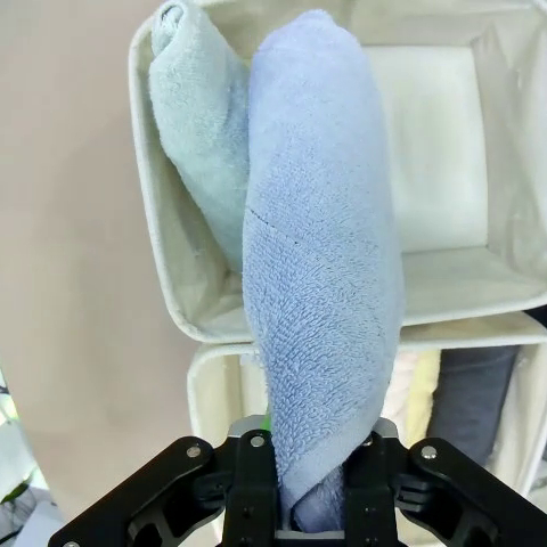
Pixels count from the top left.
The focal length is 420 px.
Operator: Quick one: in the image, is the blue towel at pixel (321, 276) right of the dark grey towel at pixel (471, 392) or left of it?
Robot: left
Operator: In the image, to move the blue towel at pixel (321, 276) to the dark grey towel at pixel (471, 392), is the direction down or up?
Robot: down
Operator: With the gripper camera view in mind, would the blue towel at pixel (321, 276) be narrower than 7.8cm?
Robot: yep
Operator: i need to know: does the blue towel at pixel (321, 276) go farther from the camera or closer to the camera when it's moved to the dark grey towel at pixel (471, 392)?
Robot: farther
